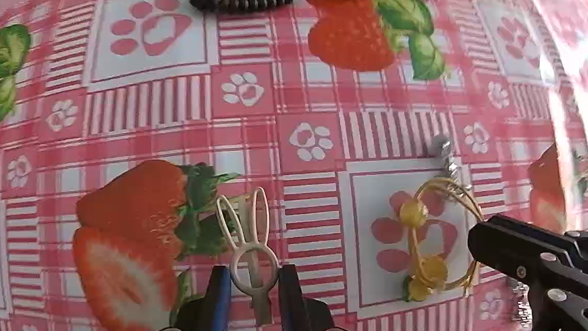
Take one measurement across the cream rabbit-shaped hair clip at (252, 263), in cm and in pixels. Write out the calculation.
Real size ≈ 5.3 cm
Edge pixels: (241, 203), (264, 324)
Size in the image = √((264 - 241)² + (324 - 203)²) = 123 px
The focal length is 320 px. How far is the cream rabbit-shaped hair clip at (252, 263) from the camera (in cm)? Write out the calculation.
Depth = focal length · real size / size in the image = 320 · 5.3 / 123 = 13.8 cm
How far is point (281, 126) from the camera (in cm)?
14.5
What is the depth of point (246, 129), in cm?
14.5
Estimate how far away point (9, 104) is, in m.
0.148
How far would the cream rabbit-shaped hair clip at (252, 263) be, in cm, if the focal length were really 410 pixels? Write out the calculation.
Depth = focal length · real size / size in the image = 410 · 5.3 / 123 = 17.7 cm
